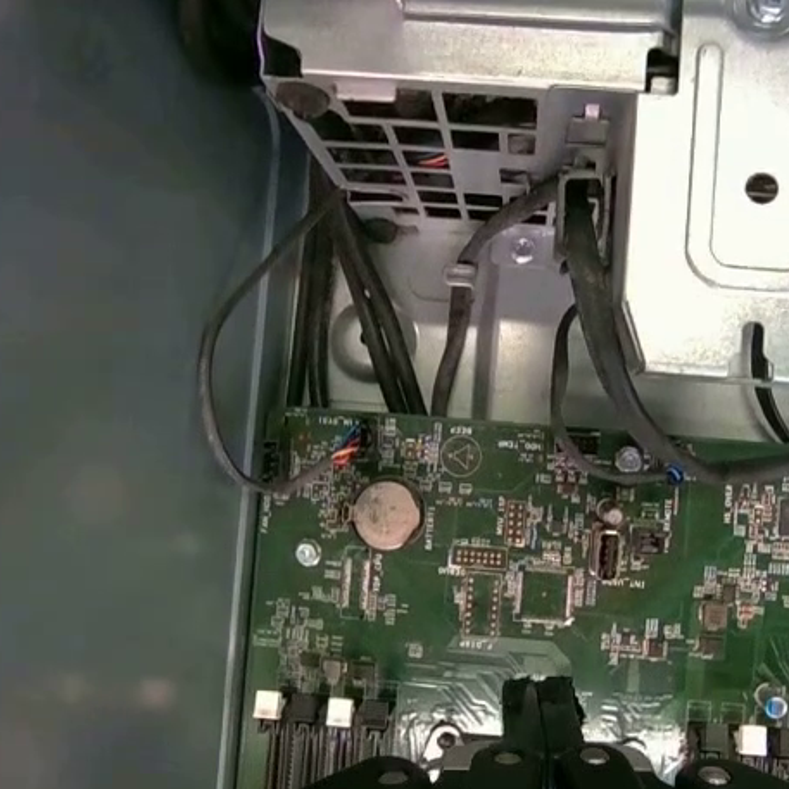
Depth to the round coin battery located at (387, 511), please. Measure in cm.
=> ~20.2 centimetres
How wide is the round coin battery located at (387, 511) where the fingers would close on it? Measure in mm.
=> ~20 millimetres
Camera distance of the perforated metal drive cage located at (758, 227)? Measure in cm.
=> ~12.5 centimetres
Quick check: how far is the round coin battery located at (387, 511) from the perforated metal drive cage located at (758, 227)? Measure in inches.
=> ~5.0 inches
